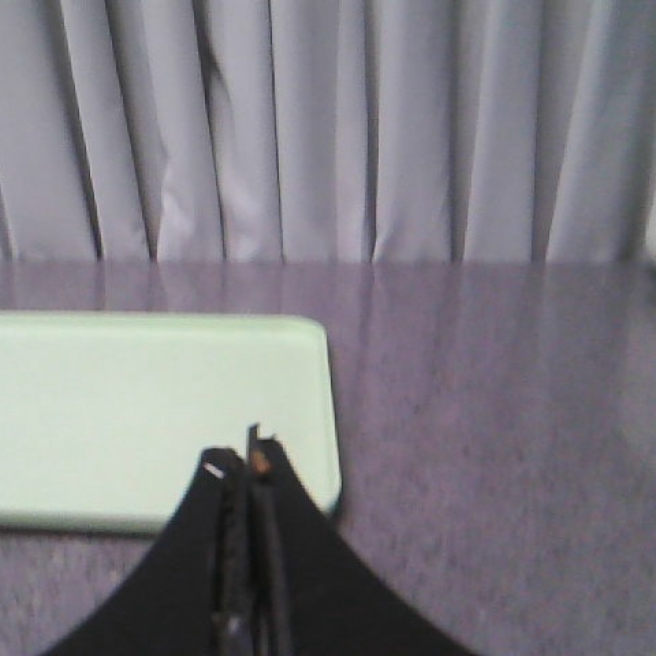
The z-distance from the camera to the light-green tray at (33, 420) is 418 mm.
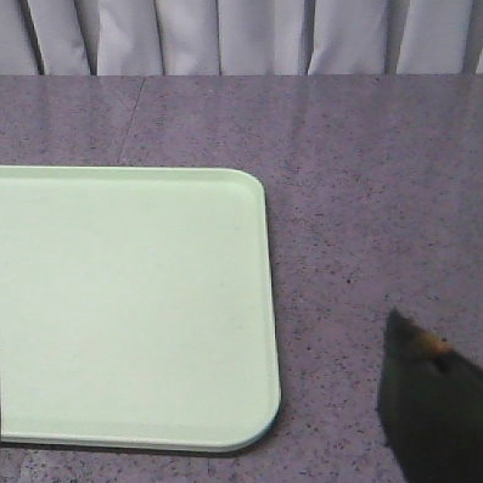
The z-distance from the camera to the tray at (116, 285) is 413 mm.
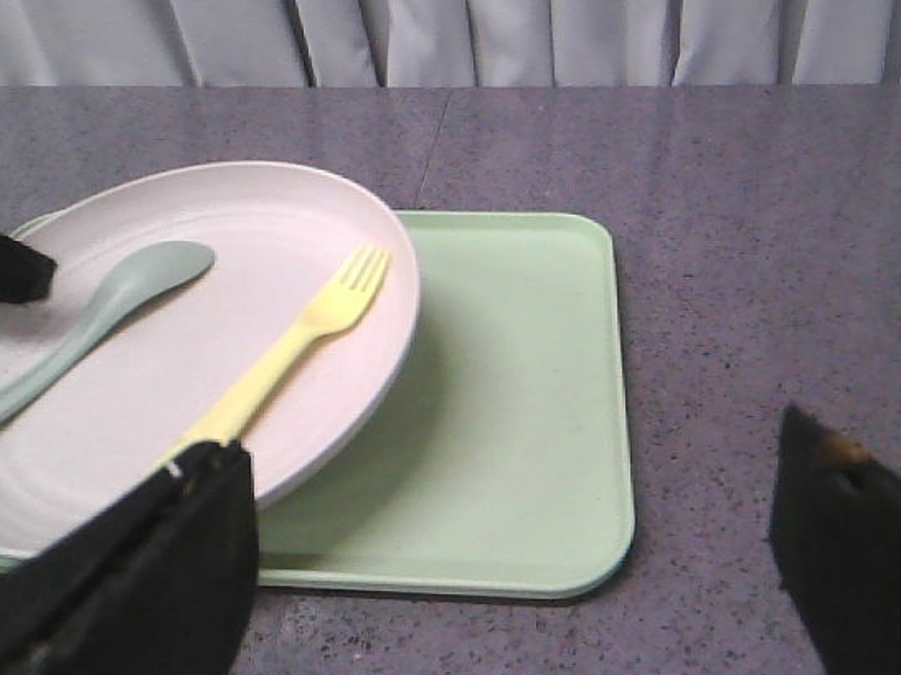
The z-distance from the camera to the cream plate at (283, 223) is 490 mm.
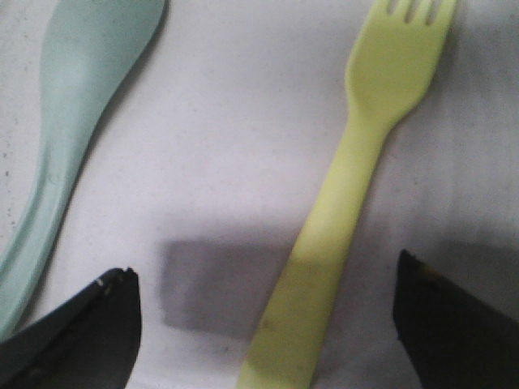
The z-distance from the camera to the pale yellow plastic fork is 123 mm.
